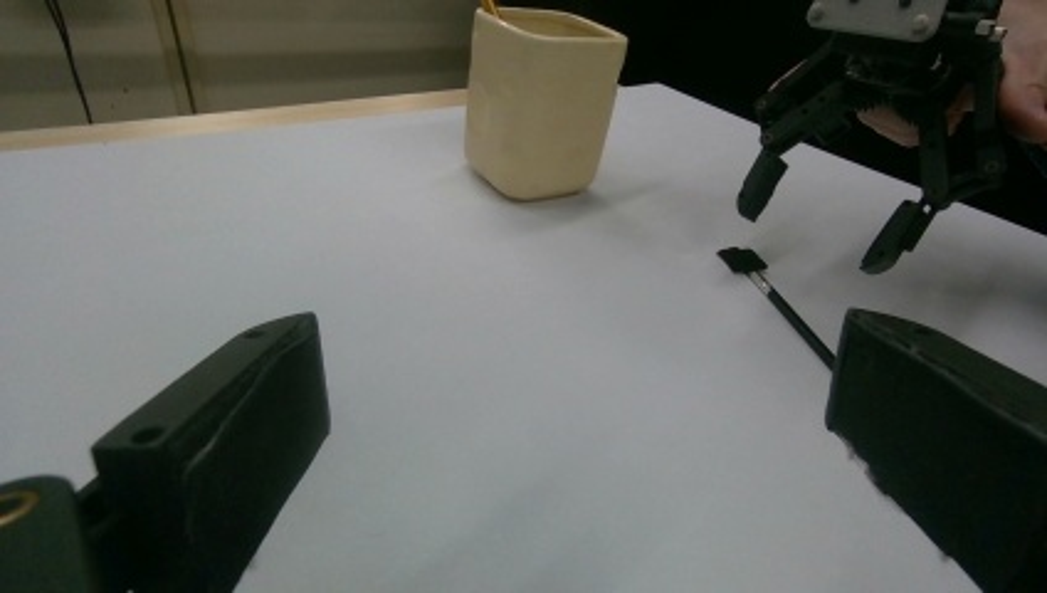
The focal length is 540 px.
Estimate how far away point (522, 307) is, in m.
0.284
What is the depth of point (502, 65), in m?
0.329
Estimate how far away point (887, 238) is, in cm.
26.8
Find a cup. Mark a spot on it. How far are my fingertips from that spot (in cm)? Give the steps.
Where the fingertips would meet: at (569, 332), depth ≈ 11.4 cm
Cup: at (546, 58), depth ≈ 31.4 cm
Ahead = object depth - fingertip depth = 31.4 - 11.4 = 20.0 cm
Right of the fingertips ≈ 0.4 cm
Down from the fingertips ≈ -14.8 cm
Total distance = sqrt(ahead^2 + right^2 + down^2) = sqrt(20.0^2 + 0.4^2 + (-14.8)^2) = 24.9 cm
